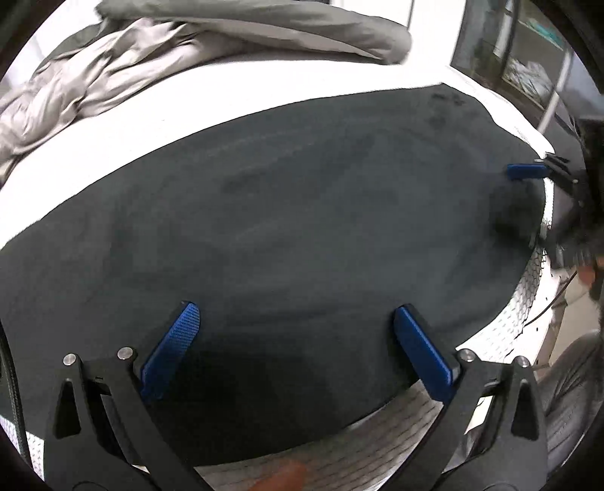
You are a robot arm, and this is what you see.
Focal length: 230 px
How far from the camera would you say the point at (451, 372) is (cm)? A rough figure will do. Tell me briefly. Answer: From the viewpoint of this photo, the point at (451, 372) is 6 centimeters away.
